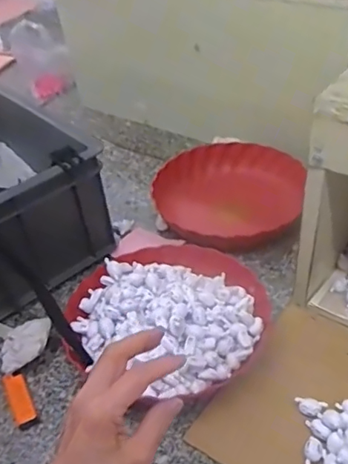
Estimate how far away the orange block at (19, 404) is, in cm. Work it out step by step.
Edges: (10, 374), (29, 426)
Physical size ≈ 6.3 cm
Size in the image = √((29 - 10)² + (426 - 374)²) = 55 px
Focal length ≈ 530 px
Distance from the camera = focal length × physical size / size in the image = 530 × 6.3 / 55 = 60.7 cm
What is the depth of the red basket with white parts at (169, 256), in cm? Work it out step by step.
Edges: (63, 312), (271, 312)
Physical size ≈ 25.8 cm
Size in the image = 271 - 63 = 208 px
Distance from the camera = focal length × physical size / size in the image = 530 × 25.8 / 208 = 65.7 cm
